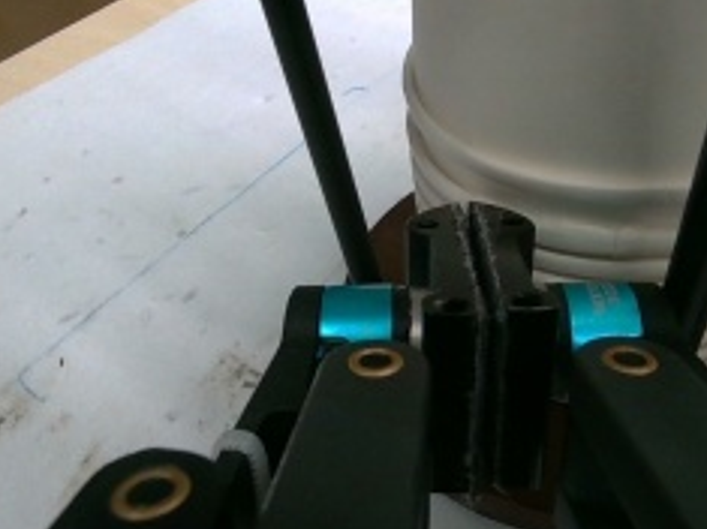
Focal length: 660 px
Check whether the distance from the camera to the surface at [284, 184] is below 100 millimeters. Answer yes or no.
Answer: no
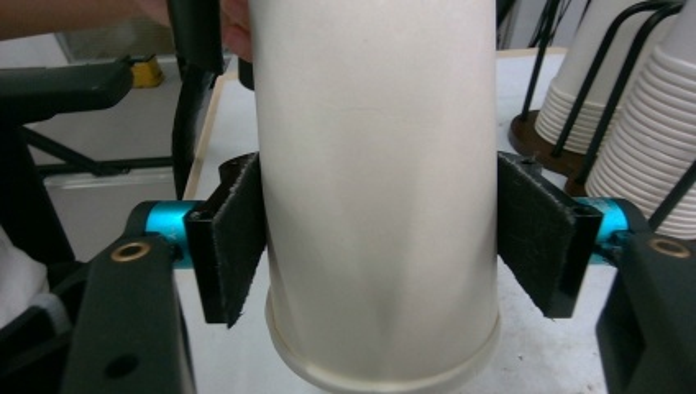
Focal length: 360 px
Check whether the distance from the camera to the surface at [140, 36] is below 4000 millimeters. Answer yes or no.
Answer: yes
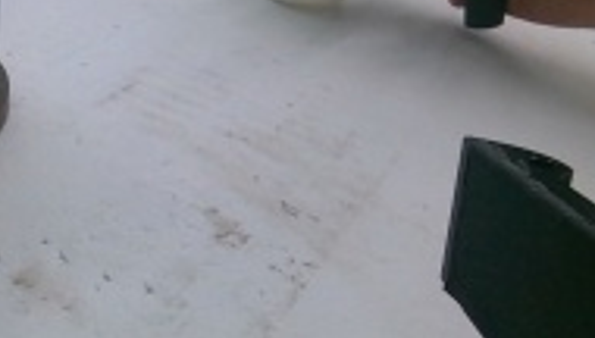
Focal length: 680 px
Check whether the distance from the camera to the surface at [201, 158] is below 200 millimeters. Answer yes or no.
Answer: no
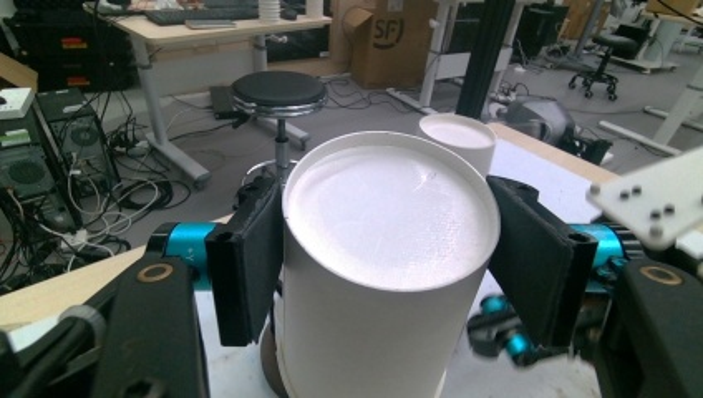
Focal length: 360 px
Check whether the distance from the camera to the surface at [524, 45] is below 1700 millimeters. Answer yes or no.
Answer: no
